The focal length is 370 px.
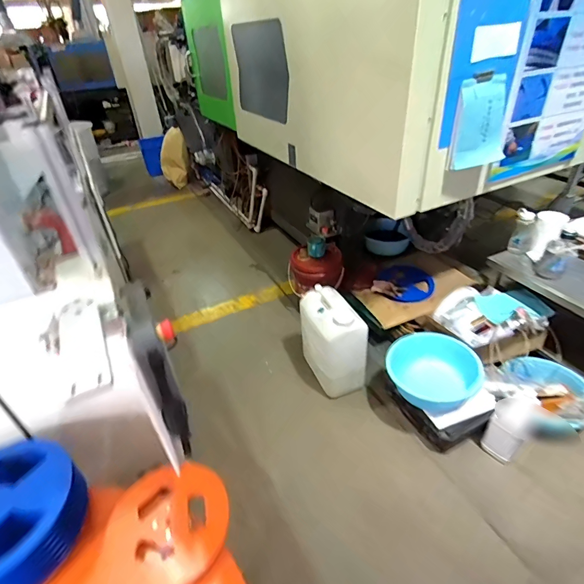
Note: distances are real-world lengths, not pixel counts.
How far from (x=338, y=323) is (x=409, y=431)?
53.5 cm

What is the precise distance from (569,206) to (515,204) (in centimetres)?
29.5

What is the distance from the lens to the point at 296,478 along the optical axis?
136.3 cm

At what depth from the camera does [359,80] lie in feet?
4.287

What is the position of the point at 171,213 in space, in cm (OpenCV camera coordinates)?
(-84.2, -55.0, 257.8)

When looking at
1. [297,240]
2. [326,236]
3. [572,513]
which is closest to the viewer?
[572,513]

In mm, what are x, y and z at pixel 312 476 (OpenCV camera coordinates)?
(77, 691, 1378)

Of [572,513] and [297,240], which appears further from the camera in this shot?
[297,240]

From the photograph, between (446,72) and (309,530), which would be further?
(309,530)

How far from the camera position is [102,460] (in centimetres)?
116.9

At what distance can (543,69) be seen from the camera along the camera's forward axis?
1252mm

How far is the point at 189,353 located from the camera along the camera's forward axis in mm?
1890

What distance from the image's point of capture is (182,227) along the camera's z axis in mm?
2597

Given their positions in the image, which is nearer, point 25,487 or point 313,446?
point 25,487

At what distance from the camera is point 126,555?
2.620 ft

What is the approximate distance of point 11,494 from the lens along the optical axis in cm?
81.7

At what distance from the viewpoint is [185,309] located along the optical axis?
7.463 ft

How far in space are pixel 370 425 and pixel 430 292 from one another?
750 mm

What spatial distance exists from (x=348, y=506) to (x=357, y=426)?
31.3 cm

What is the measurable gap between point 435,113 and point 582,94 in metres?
0.666

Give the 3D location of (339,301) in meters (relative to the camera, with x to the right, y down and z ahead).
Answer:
(0.202, 0.041, 1.577)

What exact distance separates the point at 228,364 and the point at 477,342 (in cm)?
114.1

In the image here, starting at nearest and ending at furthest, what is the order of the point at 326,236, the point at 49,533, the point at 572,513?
the point at 49,533
the point at 572,513
the point at 326,236
